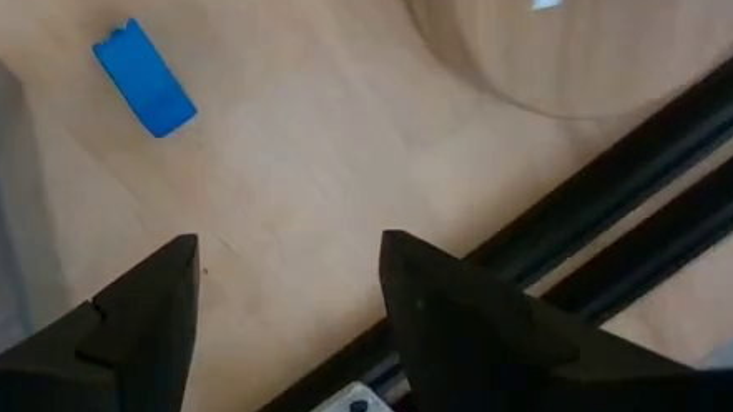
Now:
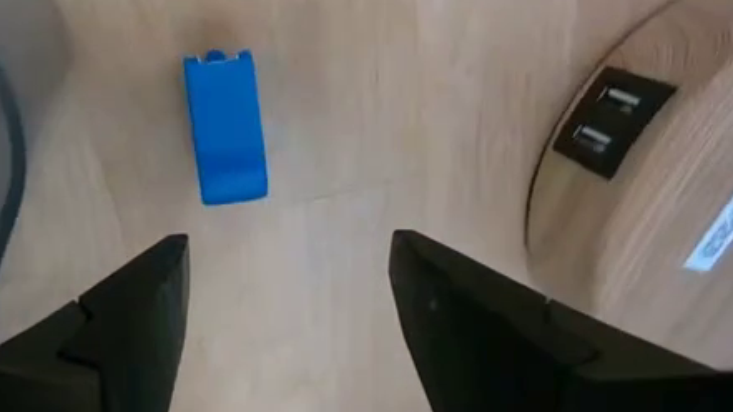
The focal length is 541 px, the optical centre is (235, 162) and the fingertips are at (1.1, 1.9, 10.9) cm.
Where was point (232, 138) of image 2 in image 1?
[151, 86]
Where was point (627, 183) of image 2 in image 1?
out of view
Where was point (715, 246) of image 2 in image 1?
out of view
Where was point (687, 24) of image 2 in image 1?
out of view
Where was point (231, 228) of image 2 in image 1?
[190, 145]
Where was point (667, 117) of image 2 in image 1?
out of view
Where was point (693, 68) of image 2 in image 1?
out of view
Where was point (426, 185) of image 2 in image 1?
[325, 47]
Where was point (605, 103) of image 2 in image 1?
out of view
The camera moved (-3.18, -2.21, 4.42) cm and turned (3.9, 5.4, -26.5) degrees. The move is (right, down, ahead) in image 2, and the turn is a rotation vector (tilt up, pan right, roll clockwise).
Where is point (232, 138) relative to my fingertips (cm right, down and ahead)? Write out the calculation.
Same point in image 1: (151, 86)
Lens distortion: small
Without the rotation = (151, 86) rotated by (-3.9, -5.4, 26.5) degrees = (136, 80)
Shift in x = 136 - 232 = -96 px
Pixels from centre = 136 - 235 = -99 px
Depth = (focal length · move right - pixels from centre · move ahead) / shift = (541 · (-3.18) - (-99) · 4.42) / (-96) = (-1720.38 - (-437.58)) / (-96) = -1282.8 / (-96) = 13.4 cm
Right of the camera = (x - centre x) · depth / focal length = (232 - 235) · 13.4 / 541 = -0.1 cm
Down from the camera = (y - centre y) · depth / focal length = (138 - 162) · 13.4 / 541 = -0.6 cm
From the fingertips = (right, down, depth) - fingertips = (-0.1, -0.6, 13.4) - (1.1, 1.9, 10.9) = (-1.2, -2.5, 2.5) cm
Is that point where the fingertips would close? no
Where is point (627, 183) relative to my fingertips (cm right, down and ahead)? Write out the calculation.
Same point in image 1: out of view, so can't triangulate
Estimated depth ≈ 14.0 cm
Right of the camera ≈ 10.3 cm
Down from the camera ≈ 0.5 cm
From the fingertips = (right, down, depth) - fingertips = (10.3, 0.5, 14.0) - (1.1, 1.9, 10.9) = (9.2, -1.4, 3.1) cm
Is that point where the fingertips would close? no
